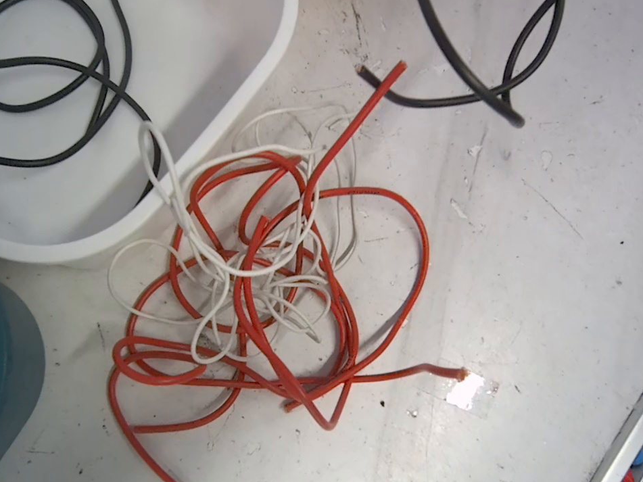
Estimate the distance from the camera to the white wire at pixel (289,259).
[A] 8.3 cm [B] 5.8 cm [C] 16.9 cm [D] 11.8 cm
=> C
